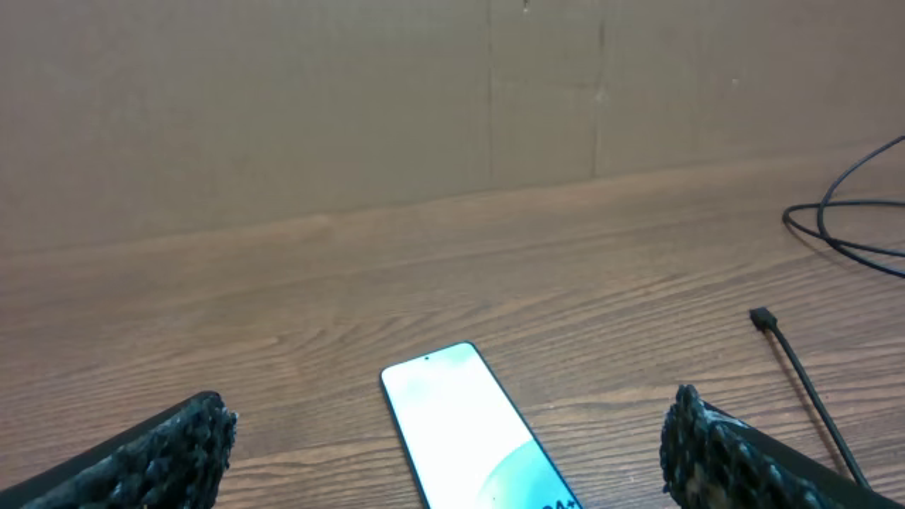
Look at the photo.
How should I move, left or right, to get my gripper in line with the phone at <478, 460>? Right.
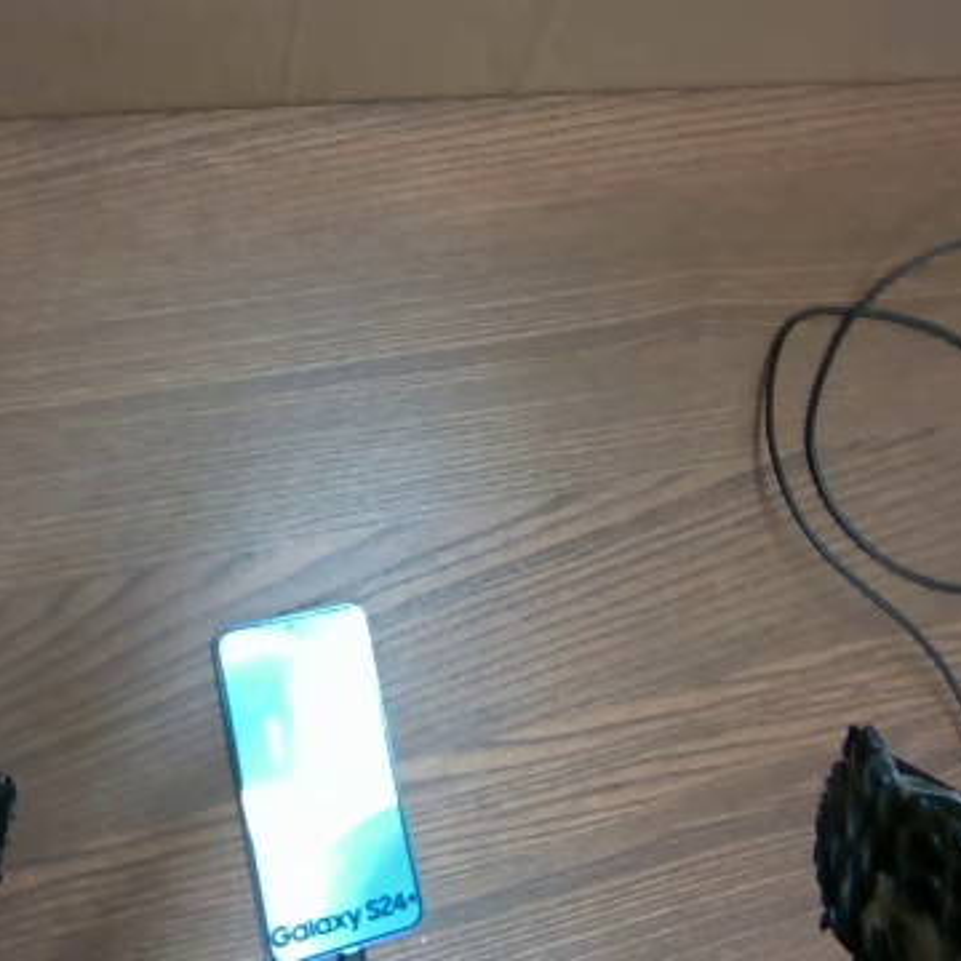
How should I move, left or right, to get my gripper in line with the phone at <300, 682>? Left.
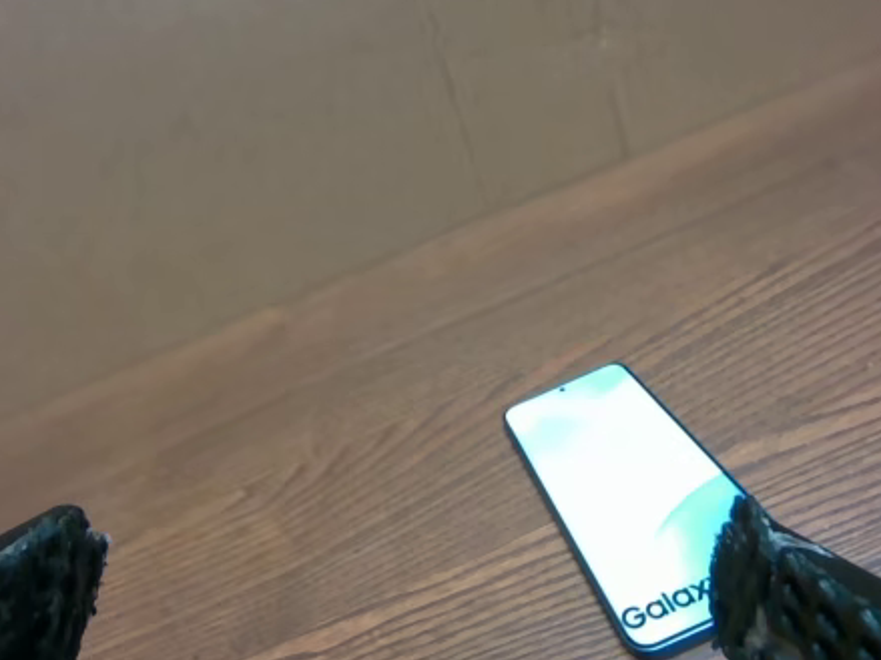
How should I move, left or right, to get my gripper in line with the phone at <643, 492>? Right.
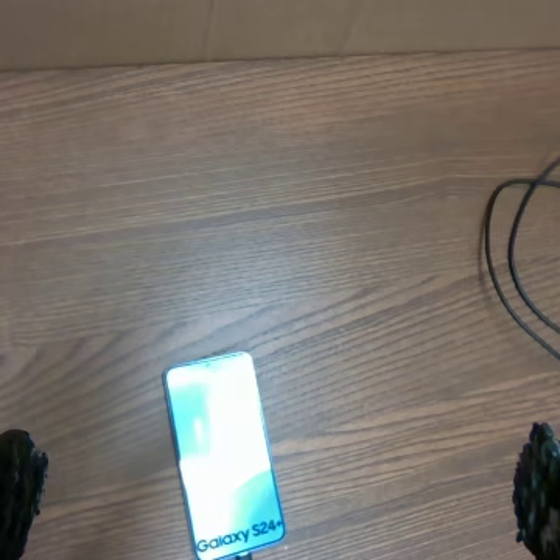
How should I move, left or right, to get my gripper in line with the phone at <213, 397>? Left.
